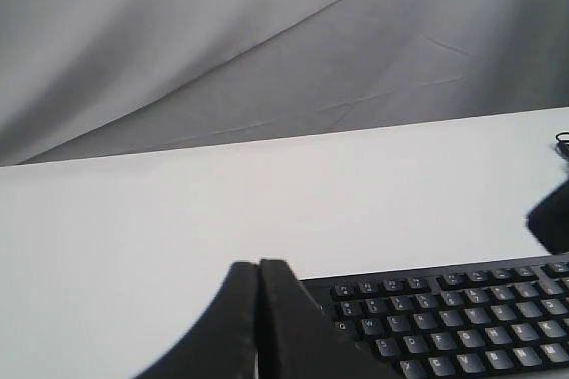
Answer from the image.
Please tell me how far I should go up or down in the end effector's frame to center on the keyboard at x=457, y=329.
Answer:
0.141 m down
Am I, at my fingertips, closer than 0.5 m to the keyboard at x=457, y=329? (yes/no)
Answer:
yes
